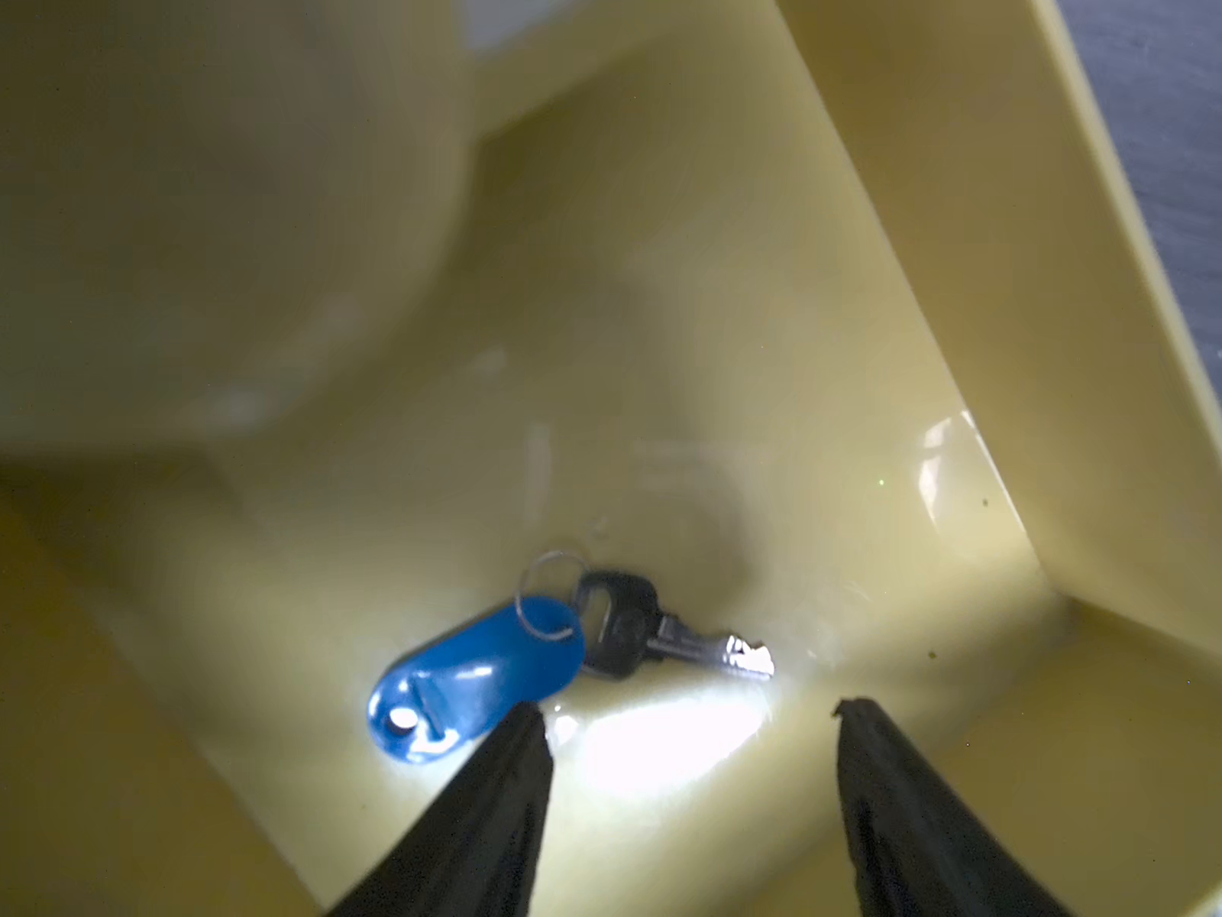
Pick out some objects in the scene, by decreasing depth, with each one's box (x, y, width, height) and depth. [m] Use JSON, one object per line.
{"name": "black key", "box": [574, 571, 201, 109], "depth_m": 0.121}
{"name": "blue key tag", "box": [367, 591, 219, 172], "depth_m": 0.113}

